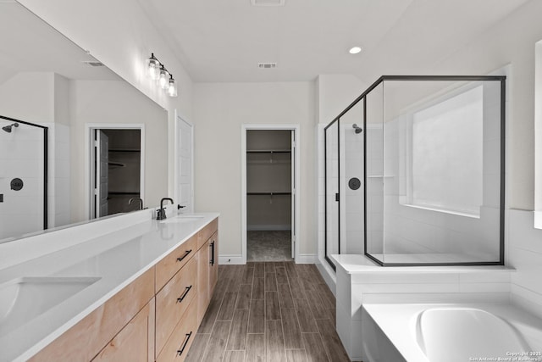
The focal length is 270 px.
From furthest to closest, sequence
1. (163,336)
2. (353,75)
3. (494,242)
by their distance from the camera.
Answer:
(353,75) → (494,242) → (163,336)

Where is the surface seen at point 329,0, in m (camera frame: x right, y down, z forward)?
(0.49, -1.50, 2.26)

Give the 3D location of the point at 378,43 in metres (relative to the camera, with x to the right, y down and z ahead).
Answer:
(1.17, -1.49, 2.96)

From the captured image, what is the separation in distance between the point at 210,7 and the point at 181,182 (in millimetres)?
1943

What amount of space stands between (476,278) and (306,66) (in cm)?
287

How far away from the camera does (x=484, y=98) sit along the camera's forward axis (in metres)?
1.96

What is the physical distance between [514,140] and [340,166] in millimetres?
1600

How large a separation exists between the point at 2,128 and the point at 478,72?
2.89 metres

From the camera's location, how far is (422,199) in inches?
91.7

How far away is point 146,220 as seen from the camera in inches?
96.5

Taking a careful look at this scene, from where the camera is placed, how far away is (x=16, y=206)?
1.15m

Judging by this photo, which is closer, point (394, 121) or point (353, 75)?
point (394, 121)

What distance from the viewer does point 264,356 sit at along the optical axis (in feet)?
6.31

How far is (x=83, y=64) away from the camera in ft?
5.17

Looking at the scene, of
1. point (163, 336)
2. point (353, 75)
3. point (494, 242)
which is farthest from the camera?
point (353, 75)

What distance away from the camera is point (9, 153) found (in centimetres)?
110

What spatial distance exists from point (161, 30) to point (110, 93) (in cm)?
120

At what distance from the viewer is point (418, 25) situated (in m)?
2.38

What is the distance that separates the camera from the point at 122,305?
3.26 feet

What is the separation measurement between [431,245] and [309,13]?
225 cm

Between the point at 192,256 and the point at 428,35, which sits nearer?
the point at 192,256

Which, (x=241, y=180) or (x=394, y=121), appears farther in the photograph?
(x=241, y=180)

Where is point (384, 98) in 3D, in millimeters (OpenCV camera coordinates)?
(818, -594, 1968)
